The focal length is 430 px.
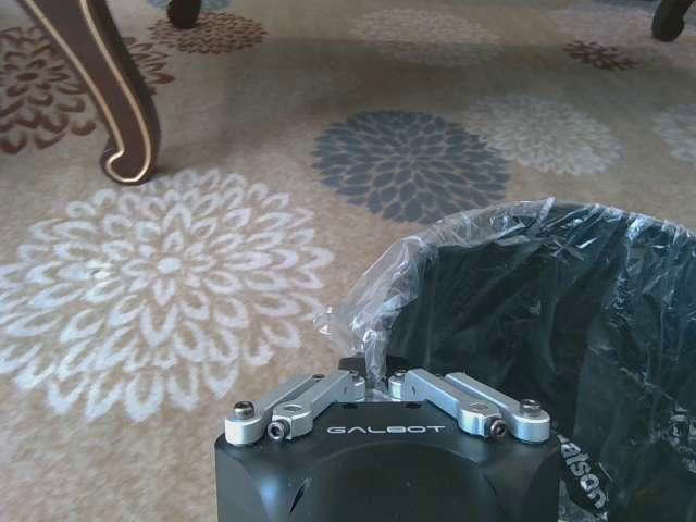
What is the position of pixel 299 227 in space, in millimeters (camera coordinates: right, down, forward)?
(-78, -62, 671)

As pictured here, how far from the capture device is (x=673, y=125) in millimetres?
1003

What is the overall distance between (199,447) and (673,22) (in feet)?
5.896

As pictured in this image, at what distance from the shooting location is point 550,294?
0.231 m

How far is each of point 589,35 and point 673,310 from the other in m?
1.534

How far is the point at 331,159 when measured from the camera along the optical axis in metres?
0.801

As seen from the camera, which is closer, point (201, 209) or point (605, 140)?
point (201, 209)

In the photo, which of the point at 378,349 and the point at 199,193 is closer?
the point at 378,349

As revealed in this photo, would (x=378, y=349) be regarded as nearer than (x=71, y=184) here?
Yes

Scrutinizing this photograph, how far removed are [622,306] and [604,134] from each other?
897 mm

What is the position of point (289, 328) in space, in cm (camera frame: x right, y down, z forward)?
(-7.6, 7.8, 54.5)

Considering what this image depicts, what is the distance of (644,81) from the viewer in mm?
1169

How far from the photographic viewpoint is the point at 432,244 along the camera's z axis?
7.69 inches

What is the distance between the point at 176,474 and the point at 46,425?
0.151 meters

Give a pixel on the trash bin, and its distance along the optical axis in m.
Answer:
(566, 315), 0.232 m

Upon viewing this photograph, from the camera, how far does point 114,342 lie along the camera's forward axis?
1.679 feet

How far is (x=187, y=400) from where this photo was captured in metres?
0.471

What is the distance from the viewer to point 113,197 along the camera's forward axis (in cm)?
68.2
